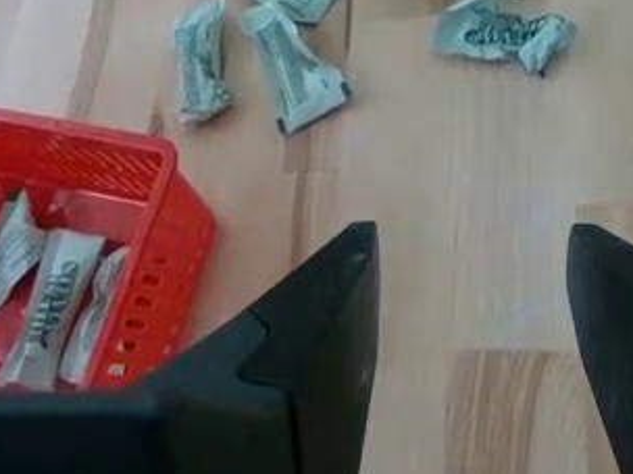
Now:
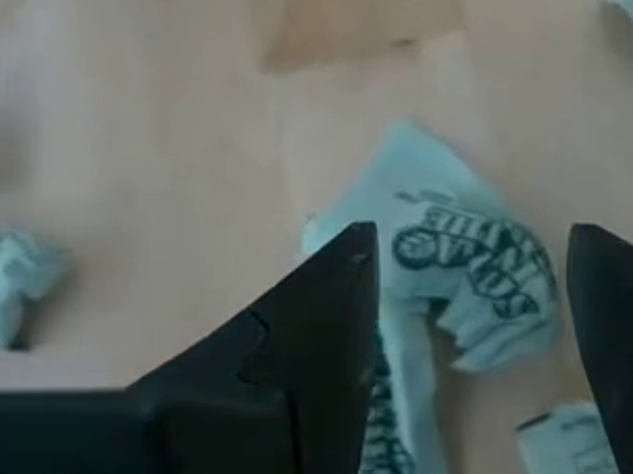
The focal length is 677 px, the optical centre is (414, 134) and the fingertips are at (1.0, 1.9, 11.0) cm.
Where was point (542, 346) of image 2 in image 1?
out of view
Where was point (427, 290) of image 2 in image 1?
out of view
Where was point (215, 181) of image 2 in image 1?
out of view
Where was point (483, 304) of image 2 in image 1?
out of view
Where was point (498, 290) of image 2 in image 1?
out of view
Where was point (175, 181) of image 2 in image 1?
[631, 8]
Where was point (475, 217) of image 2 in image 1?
out of view
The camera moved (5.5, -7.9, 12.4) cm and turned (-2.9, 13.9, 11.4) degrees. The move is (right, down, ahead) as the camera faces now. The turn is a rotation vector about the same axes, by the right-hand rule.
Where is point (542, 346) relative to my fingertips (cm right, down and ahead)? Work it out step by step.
Match in image 1: out of view, so can't triangulate
Depth ≈ 11.1 cm
Right of the camera = (x − centre x) × depth / focal length = (542 − 414) × 11.1 / 677 = 2.1 cm
Down from the camera = (y − centre y) × depth / focal length = (346 − 134) × 11.1 / 677 = 3.5 cm
Offset = (right, down, depth) − fingertips = (2.1, 3.5, 11.1) − (1.0, 1.9, 11.0) = (1.1, 1.6, 0.1) cm
If I closed now, would that point be between the fingertips? maybe
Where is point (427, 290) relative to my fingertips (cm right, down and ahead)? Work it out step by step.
Match in image 1: out of view, so can't triangulate
Depth ≈ 11.6 cm
Right of the camera = (x − centre x) × depth / focal length = (427 − 414) × 11.6 / 677 = 0.2 cm
Down from the camera = (y − centre y) × depth / focal length = (290 − 134) × 11.6 / 677 = 2.7 cm
Offset = (right, down, depth) − fingertips = (0.2, 2.7, 11.6) − (1.0, 1.9, 11.0) = (-0.8, 0.8, 0.6) cm
If I closed now, would that point be between the fingertips? yes
